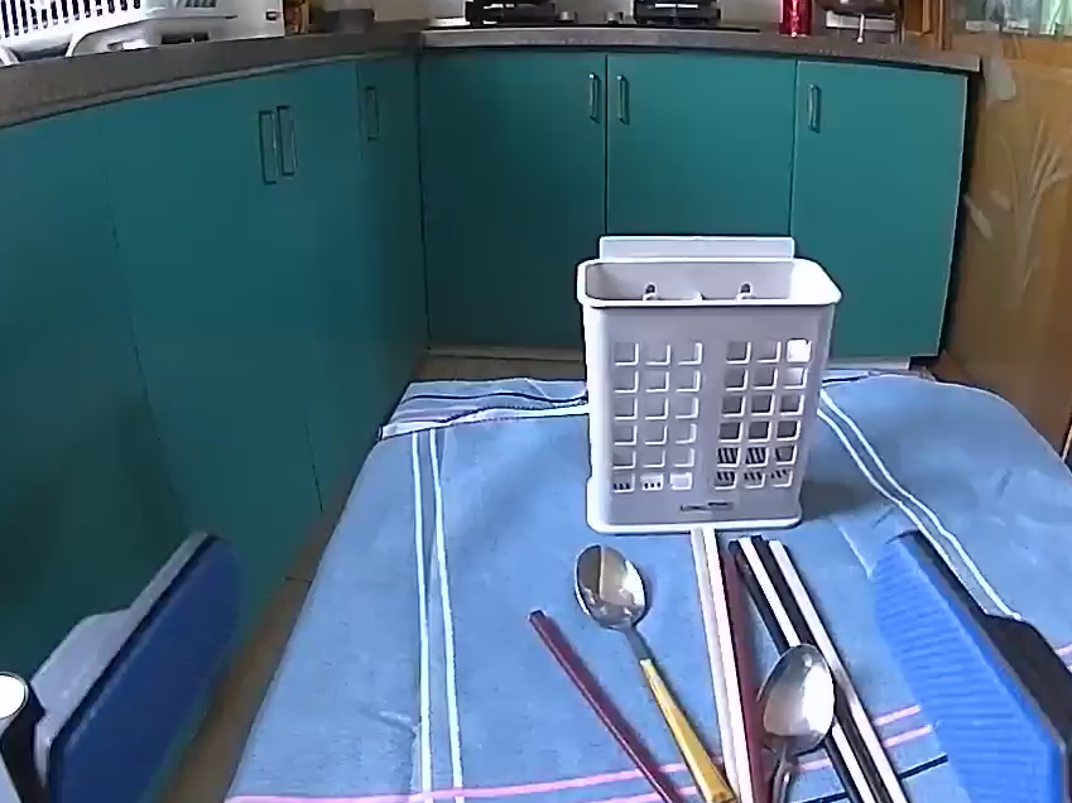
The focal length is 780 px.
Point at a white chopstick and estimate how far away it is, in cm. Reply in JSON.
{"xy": [726, 689], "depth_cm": 34.0}
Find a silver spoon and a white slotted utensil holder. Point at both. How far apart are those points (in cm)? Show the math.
Silver spoon: at (789, 727), depth ≈ 30.7 cm
White slotted utensil holder: at (701, 399), depth ≈ 43.4 cm
Offset across the image ≈ 14.2 cm
Depth offset = 43.4 − 30.7 = 12.7 cm
Distance = √(offset across the image² + depth offset²) = √(14.2² + 12.7²) = 19.1 cm
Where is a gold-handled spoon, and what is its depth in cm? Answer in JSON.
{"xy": [624, 616], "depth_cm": 39.2}
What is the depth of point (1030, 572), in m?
0.399
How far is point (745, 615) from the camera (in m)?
0.396
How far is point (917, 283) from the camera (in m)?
1.728
